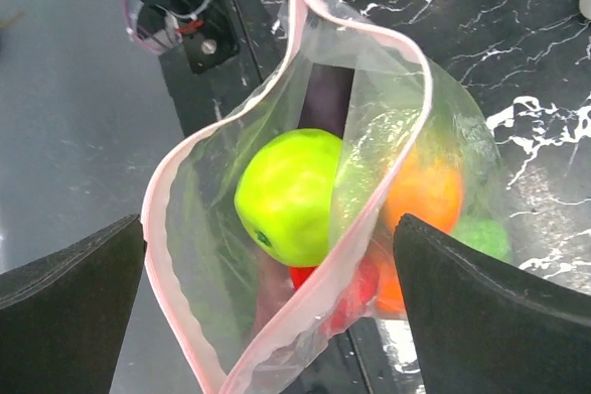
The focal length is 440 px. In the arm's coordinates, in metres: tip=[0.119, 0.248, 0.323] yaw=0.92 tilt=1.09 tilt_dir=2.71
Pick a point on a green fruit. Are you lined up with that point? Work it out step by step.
Green fruit: at (283, 195)
Going straight down, the gripper lands at: (323, 227)
Offset right in the picture ≈ -0.018 m
Offset up in the picture ≈ 0.015 m
Picture right, in the arm's axes = (cos(yaw), sin(yaw)) = (cos(0.92), sin(0.92)) = (0.606, 0.796)
Picture up, in the arm's axes = (-sin(yaw), cos(yaw)) = (-0.796, 0.606)
Move = offset right × picture right + offset up × picture up = -0.018 × (0.606, 0.796) + 0.015 × (-0.796, 0.606) = (-0.023, -0.005) m
Target = tip + move = (0.119, 0.248) + (-0.023, -0.005) = (0.096, 0.243) m
Distance to move = √((-0.023)² + (-0.005)²) = 0.024 m
Lined up (within 0.02 m)? 0.024 ≥ 0.02, so no
